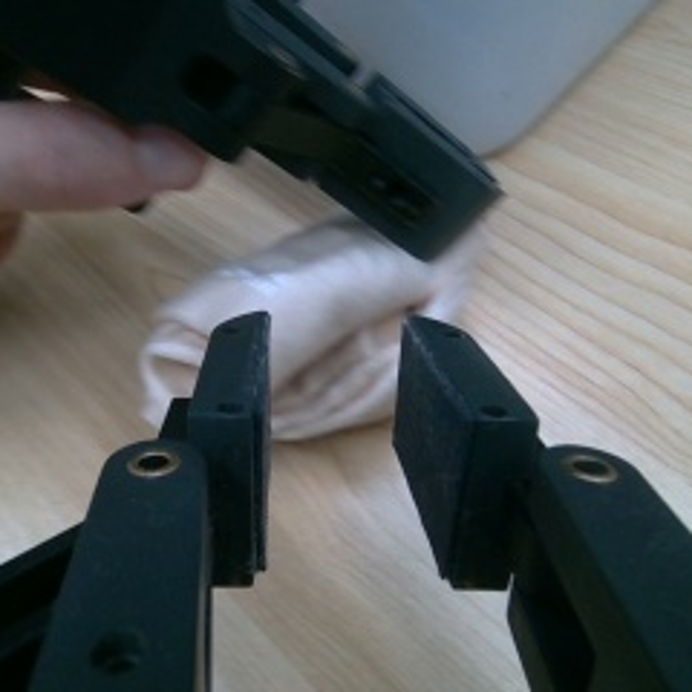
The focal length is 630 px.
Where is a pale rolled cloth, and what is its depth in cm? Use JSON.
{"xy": [309, 338], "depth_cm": 13.1}
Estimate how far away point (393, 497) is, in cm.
14.6
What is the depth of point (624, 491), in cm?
6.7
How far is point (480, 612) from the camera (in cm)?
13.1
